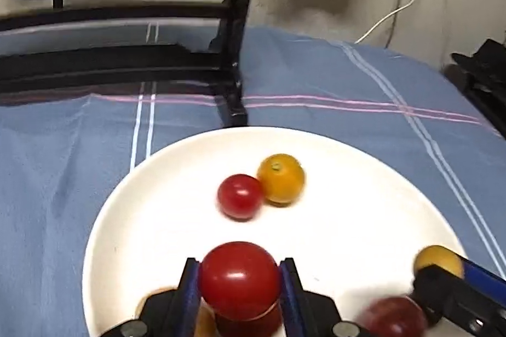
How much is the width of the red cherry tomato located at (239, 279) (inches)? Close to 1.1 inches.
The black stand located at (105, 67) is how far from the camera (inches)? Depth: 11.9 inches.
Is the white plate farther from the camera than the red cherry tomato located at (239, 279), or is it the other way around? The more distant is the white plate.
